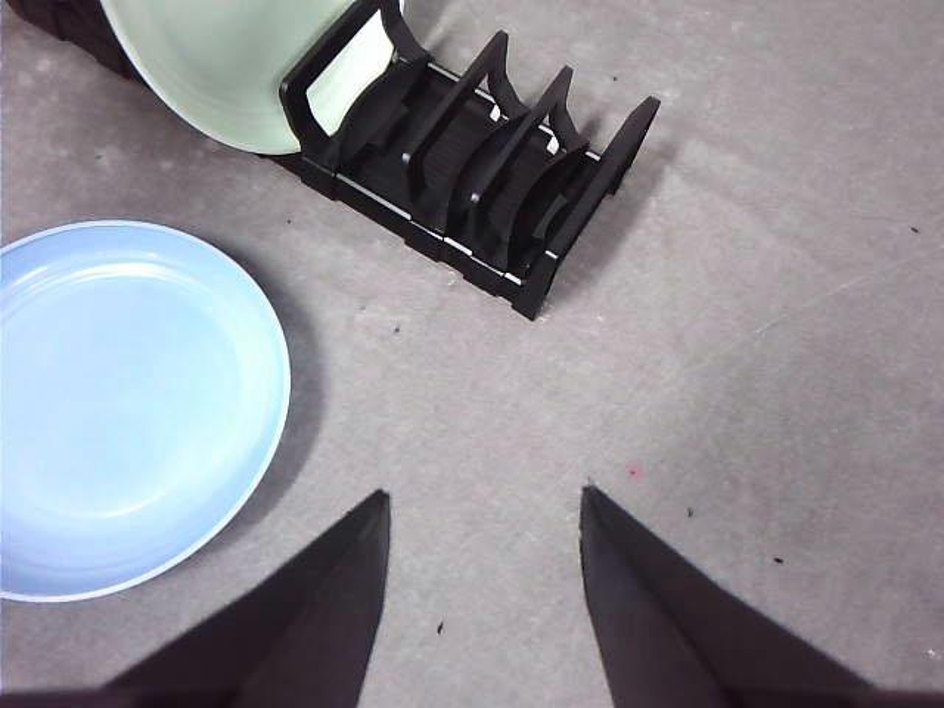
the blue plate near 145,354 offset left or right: Left: 188 millimetres
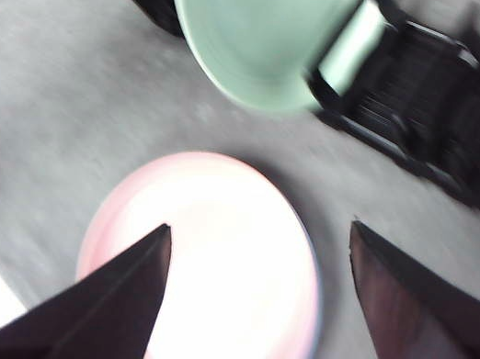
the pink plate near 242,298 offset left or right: Left: 14 millimetres
